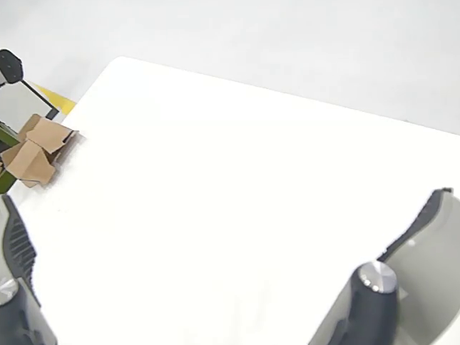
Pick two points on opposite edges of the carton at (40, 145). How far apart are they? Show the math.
Real size ≈ 13.7 cm
Edges: (17, 178), (57, 123)
Size in the image = √((57 − 17)² + (178 − 123)²) = 68 px
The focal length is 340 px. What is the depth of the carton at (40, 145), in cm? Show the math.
Distance from the camera = focal length × real size ÷ size in the image = 340 × 13.7 ÷ 68 = 68.5 cm
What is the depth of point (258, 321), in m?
0.363
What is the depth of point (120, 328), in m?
0.440
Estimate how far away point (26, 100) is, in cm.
165.9
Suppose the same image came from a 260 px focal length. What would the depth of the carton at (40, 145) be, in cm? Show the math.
Distance from the camera = focal length × real size ÷ size in the image = 260 × 13.7 ÷ 68 = 52.4 cm
